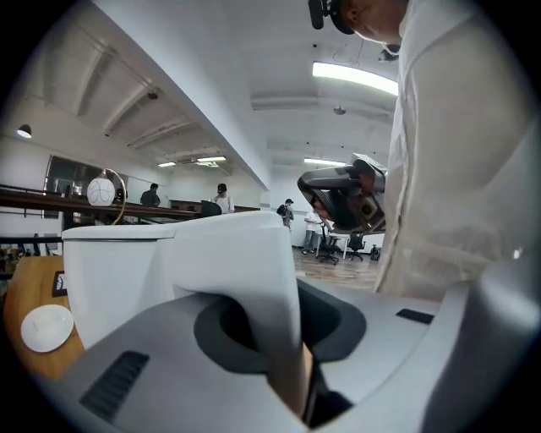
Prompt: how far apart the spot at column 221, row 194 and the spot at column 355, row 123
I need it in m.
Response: 3.58 metres

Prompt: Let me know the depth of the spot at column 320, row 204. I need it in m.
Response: 0.21 metres

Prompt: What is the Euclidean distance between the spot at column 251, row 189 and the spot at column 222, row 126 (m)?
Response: 3.57 metres

